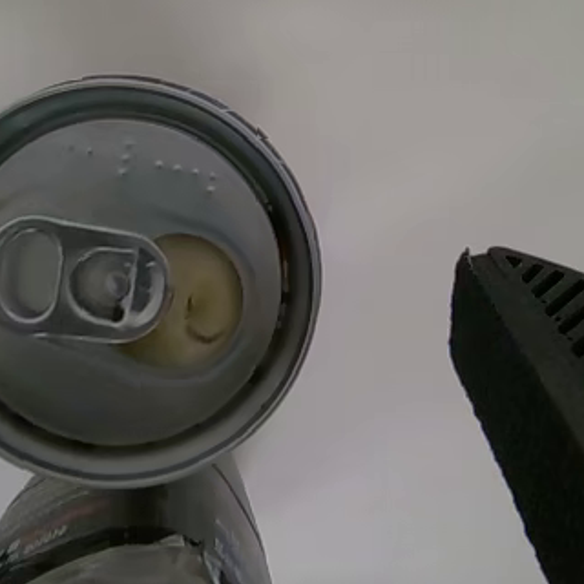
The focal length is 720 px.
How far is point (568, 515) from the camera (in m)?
0.07
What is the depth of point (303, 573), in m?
0.26
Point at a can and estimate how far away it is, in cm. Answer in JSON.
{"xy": [114, 271], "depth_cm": 9.4}
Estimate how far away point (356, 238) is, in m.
0.25
